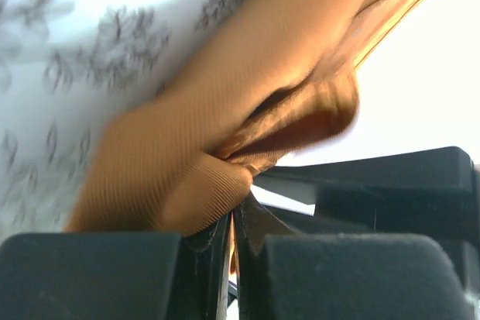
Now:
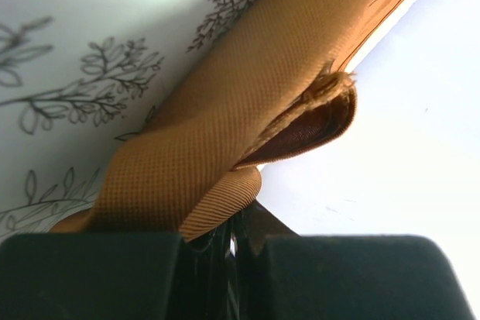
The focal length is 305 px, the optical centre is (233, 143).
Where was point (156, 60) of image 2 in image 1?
[165, 34]
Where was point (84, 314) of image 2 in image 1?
on the gripper
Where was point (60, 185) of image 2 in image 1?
[78, 147]
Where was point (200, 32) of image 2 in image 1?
[206, 12]
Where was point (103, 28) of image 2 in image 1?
out of view
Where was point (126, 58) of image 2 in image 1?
[138, 28]
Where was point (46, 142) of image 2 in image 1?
[66, 99]
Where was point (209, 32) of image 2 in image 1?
[214, 13]
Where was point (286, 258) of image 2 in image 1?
on the gripper
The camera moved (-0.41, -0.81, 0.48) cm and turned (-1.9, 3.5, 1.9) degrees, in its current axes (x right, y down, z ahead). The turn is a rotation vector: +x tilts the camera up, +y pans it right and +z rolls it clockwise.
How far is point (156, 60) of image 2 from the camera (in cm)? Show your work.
Same point in image 1: (165, 34)
Lens distortion: small
With the camera's turn undone = (165, 34) rotated by (1.9, -3.5, -1.9) degrees = (140, 23)
Shift in y = 23 - 60 = -37 px
Pixels from centre = 23 - 143 = -120 px
Depth = (focal length * move down - pixels from centre * move ahead) / shift = (305 * (-0.81) - (-120) * 0.48) / (-37) = (-247.05 - (-57.6)) / (-37) = -189.45 / (-37) = 5.1 cm
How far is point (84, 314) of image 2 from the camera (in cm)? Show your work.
Same point in image 1: it moves with the camera, so can't triangulate
Depth: about 2.8 cm
